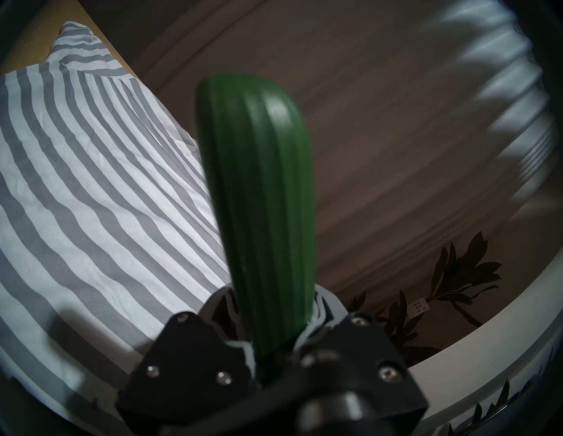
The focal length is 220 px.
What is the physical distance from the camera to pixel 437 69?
2.743 ft

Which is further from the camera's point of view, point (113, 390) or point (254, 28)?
point (254, 28)

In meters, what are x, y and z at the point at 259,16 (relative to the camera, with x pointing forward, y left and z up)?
(0.728, 0.072, 0.798)

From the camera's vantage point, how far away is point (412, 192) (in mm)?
1092

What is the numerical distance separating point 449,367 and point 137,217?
3.255ft

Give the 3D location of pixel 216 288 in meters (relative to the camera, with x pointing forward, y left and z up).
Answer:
(0.232, 0.068, -0.079)

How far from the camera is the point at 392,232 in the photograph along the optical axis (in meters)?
1.20

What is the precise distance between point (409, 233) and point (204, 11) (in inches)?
58.88

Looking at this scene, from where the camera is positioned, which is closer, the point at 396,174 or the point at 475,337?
the point at 475,337

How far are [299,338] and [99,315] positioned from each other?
12.9 cm

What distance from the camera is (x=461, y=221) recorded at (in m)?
1.19

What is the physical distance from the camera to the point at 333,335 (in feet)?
0.23

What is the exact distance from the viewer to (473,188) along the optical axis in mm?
1094

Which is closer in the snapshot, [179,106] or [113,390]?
[113,390]

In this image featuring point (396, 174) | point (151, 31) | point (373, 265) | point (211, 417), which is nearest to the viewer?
point (211, 417)

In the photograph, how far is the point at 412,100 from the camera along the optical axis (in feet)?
2.96

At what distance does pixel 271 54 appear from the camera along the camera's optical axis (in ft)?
2.65

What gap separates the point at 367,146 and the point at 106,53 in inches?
39.94

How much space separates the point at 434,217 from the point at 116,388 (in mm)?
1476

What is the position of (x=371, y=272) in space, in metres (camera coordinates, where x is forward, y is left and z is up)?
(1.324, -0.597, -0.353)

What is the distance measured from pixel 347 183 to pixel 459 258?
2.763 ft

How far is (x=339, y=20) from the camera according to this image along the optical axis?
2.456 ft

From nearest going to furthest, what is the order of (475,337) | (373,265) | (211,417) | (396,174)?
(211,417) < (475,337) < (396,174) < (373,265)
